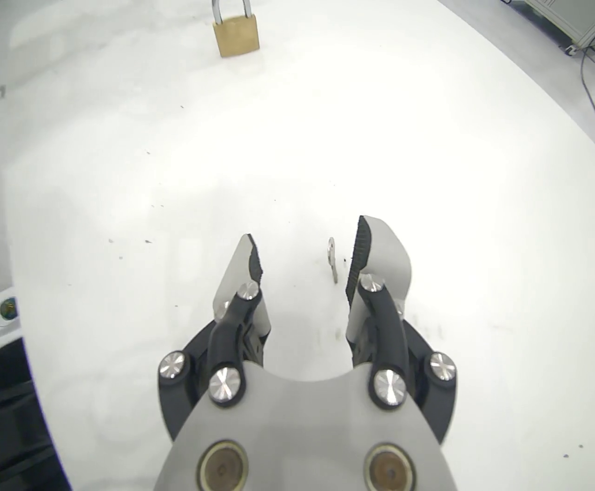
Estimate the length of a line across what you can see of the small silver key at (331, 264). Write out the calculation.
Real span ≈ 3.1 cm
Edge pixels: (330, 237), (333, 281)
Span in pixels = √((333 - 330)² + (281 - 237)²) = 44 px
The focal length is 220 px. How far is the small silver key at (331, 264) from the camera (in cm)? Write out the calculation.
Distance = focal length × real span / span in pixels = 220 × 3.1 / 44 = 15.5 cm
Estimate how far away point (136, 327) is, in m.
0.138
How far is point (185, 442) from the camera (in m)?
0.047
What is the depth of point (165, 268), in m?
0.152
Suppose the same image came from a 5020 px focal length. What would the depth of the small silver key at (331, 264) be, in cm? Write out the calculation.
Distance = focal length × real span / span in pixels = 5020 × 3.1 / 44 = 353.7 cm
